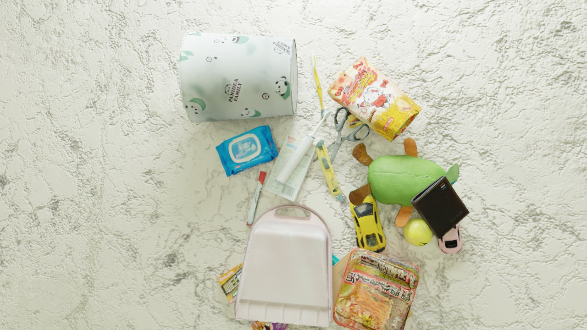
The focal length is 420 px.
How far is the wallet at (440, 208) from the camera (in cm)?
95.0
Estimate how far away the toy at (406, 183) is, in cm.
99.5
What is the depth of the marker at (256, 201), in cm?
109.7
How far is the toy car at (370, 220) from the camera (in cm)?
102.6
